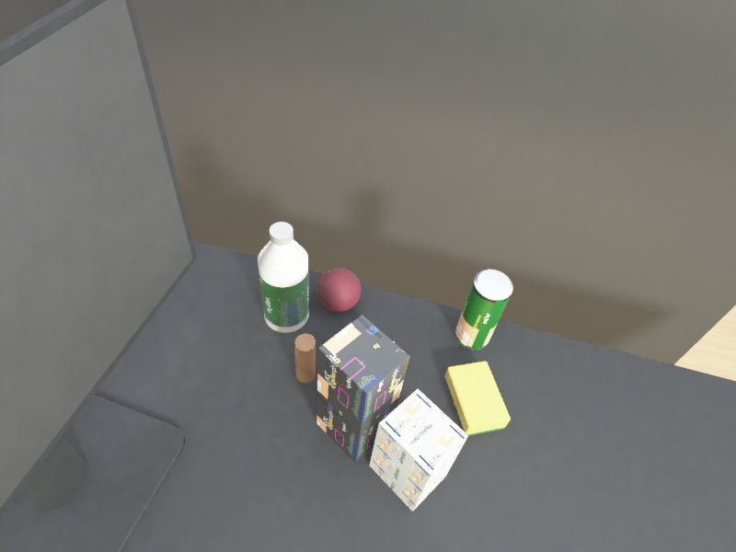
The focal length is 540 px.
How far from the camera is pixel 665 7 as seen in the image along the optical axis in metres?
0.783

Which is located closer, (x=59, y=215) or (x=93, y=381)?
(x=59, y=215)

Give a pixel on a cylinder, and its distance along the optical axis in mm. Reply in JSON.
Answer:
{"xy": [304, 357], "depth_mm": 699}

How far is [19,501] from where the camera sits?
618 millimetres

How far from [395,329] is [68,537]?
19.14 inches

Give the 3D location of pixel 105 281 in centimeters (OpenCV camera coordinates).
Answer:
(-27.1, 0.5, 55.2)

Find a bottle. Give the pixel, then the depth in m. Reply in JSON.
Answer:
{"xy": [283, 280], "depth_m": 0.707}

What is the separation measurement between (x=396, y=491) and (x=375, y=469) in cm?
3.6

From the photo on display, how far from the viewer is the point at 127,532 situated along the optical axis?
1.991 ft

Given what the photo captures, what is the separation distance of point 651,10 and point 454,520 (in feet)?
2.526

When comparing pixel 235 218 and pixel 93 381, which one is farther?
pixel 235 218

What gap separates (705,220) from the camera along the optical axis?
1.029 m

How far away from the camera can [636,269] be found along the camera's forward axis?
1.163 m

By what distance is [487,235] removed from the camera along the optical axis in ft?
3.950

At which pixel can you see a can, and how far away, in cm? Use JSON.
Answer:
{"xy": [483, 308], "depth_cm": 72.9}

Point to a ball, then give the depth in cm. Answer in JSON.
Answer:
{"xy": [339, 289], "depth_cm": 78.8}

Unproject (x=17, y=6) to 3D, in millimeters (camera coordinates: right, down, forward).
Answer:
(-703, -541, 1075)

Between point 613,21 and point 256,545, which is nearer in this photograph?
point 256,545

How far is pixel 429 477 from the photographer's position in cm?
56.3

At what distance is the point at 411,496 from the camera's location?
2.064 feet

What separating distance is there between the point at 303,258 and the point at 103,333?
25.7cm
